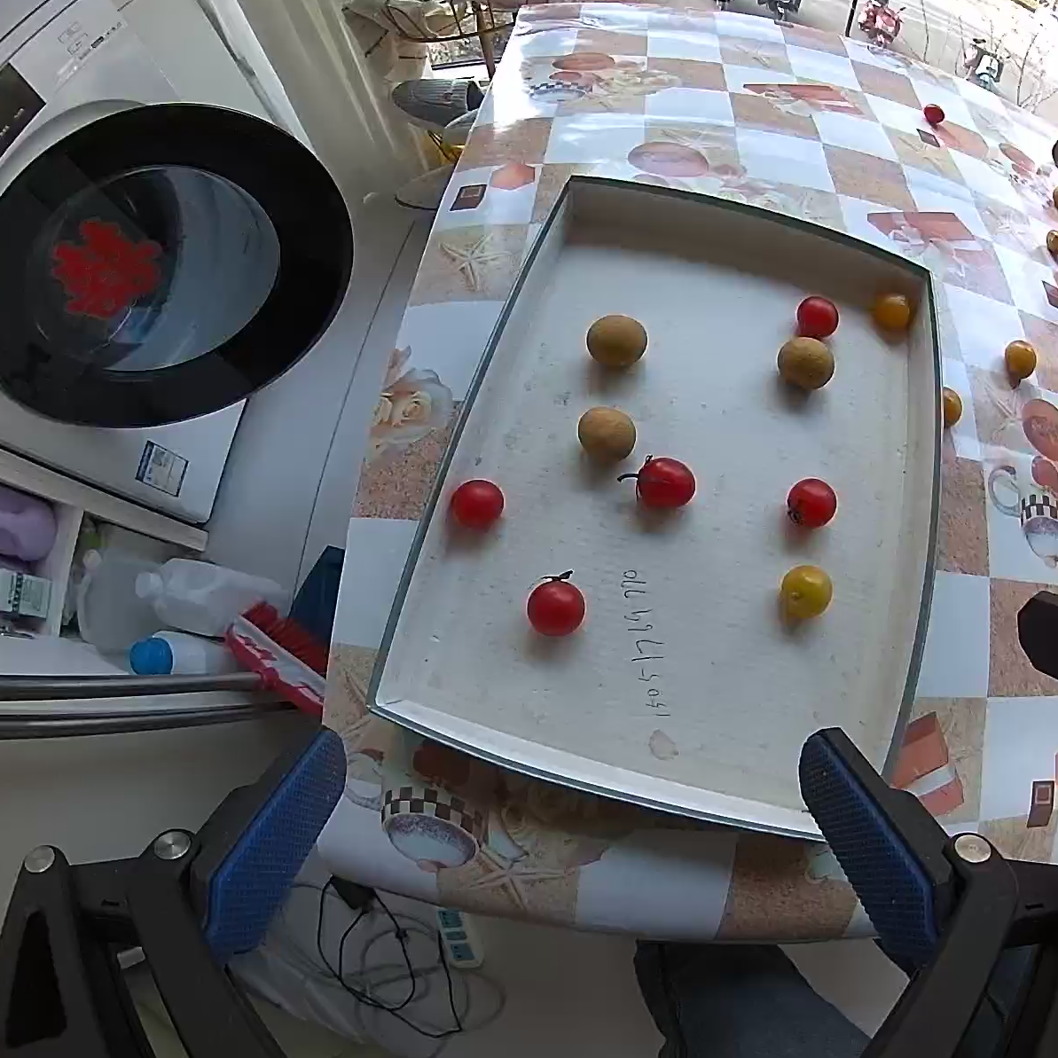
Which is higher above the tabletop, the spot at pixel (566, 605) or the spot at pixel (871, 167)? The spot at pixel (566, 605) is higher.
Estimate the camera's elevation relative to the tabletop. The camera is at 235 mm.
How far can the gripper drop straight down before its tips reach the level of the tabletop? The tips are 100 mm up.
